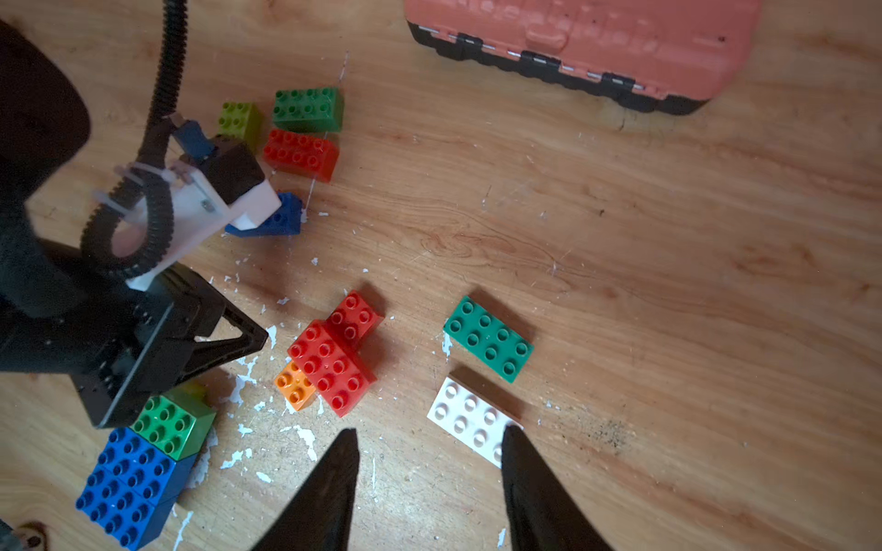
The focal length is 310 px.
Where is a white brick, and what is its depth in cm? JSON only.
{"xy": [469, 418], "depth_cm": 22.8}
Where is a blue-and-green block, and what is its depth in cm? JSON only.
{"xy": [138, 471], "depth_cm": 23.7}
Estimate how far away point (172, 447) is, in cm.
23.7
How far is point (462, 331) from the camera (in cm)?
24.2
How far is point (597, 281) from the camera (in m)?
0.253
